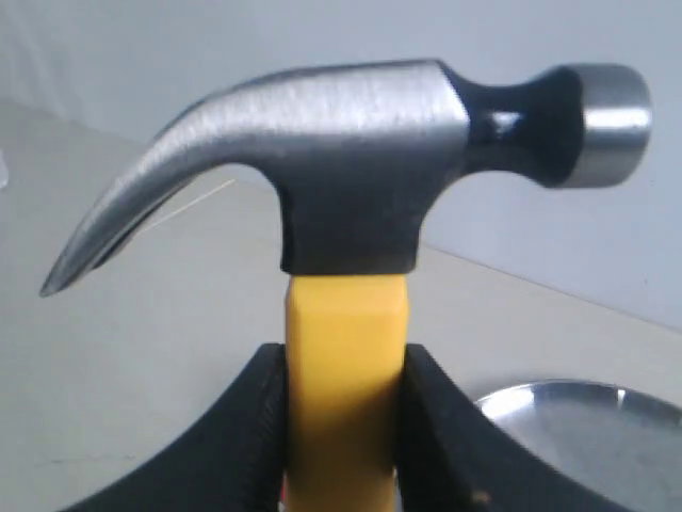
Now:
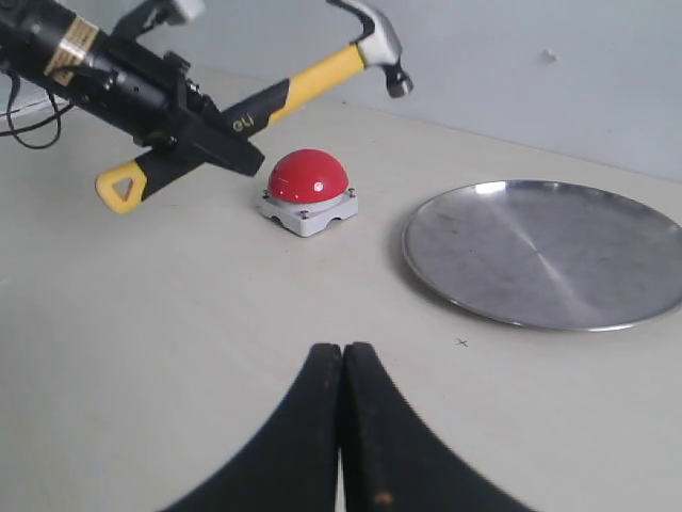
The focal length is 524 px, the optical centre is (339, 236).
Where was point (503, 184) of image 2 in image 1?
[528, 392]
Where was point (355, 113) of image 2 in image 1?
hidden
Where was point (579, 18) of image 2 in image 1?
hidden
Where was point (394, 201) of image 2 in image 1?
hidden
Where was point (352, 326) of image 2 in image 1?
out of view
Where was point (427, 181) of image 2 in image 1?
hidden
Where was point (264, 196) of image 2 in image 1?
hidden
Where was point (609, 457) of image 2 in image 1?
out of view
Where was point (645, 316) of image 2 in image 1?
out of view
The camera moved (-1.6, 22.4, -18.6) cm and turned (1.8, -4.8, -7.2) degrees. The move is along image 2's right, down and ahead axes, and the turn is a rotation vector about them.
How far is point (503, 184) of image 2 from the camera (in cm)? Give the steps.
In image 1: (528, 392)
Lens distortion: small
Corrected for the turn = (528, 392) rotated by (-1.8, 4.8, 7.2) degrees = (558, 442)
Shift in y = 442 - 184 = 258 px
Pixels from centre = 442 - 236 = 206 px
Depth = (focal length * move down - pixels from centre * move ahead) / shift = (524 * 22.4 - 206 * (-18.6)) / 258 = (11737.6 - (-3831.6)) / 258 = 15569.2 / 258 = 60.3 cm
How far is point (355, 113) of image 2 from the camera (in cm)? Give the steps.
In image 1: hidden, so can't triangulate
Depth by eye ~ 91.6 cm
